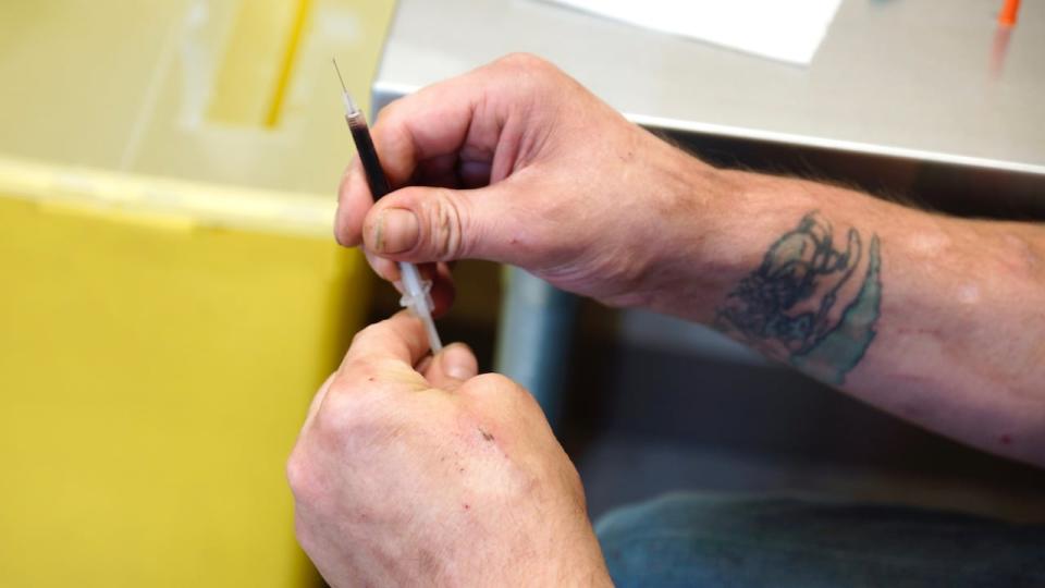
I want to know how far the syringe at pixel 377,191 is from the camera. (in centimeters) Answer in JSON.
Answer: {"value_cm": 54.5}
